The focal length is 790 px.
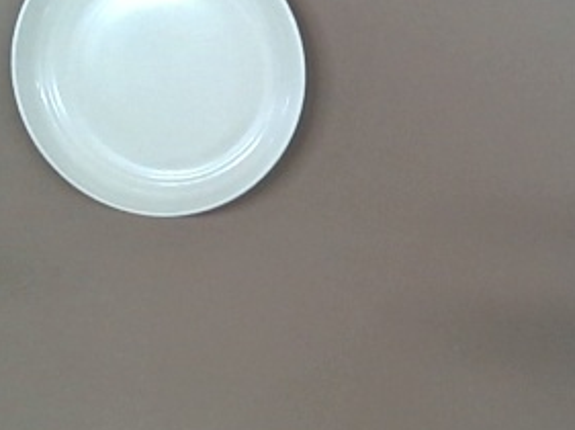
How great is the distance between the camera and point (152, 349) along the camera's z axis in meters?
0.616

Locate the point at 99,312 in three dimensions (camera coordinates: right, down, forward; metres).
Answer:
(-0.142, 0.073, 0.611)

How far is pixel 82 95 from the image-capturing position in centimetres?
56.2

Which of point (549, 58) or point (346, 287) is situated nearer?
point (549, 58)

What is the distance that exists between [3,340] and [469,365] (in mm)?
358

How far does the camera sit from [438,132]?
0.560 meters

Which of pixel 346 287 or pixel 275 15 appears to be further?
pixel 346 287

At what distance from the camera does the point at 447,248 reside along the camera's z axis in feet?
1.908

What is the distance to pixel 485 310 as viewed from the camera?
1.942ft

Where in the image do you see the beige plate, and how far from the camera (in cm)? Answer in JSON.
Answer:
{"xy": [158, 68], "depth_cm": 55.5}

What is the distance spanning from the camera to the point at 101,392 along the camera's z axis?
628 millimetres

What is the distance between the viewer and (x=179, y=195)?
0.571 metres

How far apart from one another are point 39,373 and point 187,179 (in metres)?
0.199

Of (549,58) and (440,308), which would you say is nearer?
(549,58)

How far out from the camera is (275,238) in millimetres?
588

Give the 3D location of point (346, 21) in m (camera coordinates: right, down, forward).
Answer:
(0.041, -0.134, 0.543)

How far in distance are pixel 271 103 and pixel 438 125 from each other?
0.394 ft

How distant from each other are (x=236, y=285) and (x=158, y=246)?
64mm
